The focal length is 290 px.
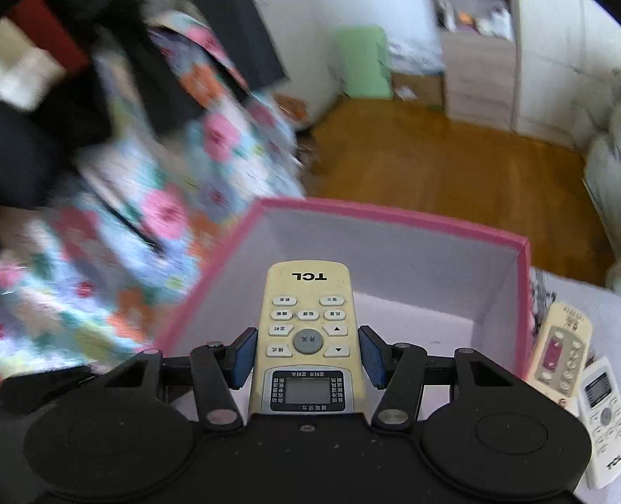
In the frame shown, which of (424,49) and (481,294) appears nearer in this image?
(481,294)

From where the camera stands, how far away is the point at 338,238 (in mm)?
229

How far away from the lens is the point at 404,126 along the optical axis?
1.586m

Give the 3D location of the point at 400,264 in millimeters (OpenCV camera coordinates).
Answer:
(74, -4, 221)

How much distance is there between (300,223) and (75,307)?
679mm

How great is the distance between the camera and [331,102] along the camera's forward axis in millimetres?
1948

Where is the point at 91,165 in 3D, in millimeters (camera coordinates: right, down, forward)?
(-509, -248, 509)

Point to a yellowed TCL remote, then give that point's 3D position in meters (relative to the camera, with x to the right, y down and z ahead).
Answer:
(307,341), at (0.001, 0.031, 0.122)

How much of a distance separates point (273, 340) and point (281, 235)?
5.83 inches

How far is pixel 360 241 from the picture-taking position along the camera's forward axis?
0.724 ft

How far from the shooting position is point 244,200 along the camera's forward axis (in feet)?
3.258

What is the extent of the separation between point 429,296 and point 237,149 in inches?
34.06

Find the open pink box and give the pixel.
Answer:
[388,213]

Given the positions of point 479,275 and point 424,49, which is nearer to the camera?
point 479,275

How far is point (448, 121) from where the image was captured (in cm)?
151.8

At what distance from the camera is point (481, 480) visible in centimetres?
3.4

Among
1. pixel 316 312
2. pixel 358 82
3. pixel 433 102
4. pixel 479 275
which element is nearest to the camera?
pixel 316 312

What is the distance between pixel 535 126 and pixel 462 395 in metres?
1.967

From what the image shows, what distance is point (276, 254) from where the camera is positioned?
10.73 inches
